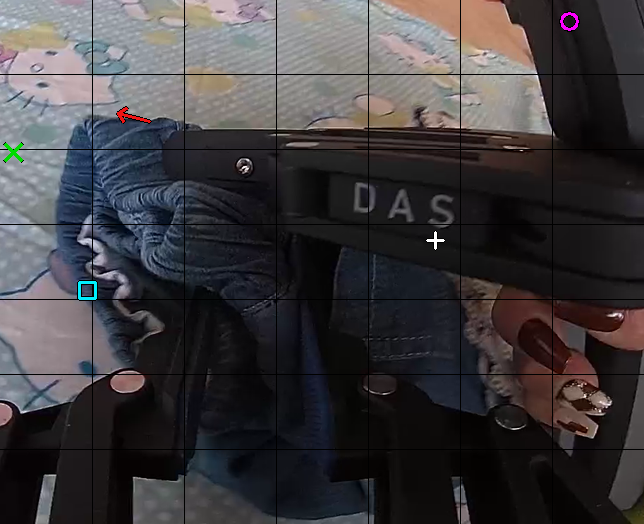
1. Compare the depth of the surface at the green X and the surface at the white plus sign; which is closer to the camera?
surface at the white plus sign
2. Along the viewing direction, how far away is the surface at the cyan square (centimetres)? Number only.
13.5
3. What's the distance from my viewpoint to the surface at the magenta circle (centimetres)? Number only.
7.1
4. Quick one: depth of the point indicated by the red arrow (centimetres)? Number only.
20.4
